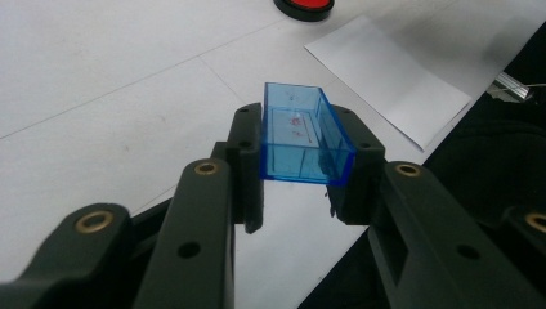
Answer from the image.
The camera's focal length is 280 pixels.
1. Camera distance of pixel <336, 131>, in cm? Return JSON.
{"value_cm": 9.9}
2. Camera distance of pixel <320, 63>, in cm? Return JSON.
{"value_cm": 27.1}
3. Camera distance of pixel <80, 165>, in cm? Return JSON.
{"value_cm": 17.6}
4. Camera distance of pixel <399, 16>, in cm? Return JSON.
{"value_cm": 34.5}
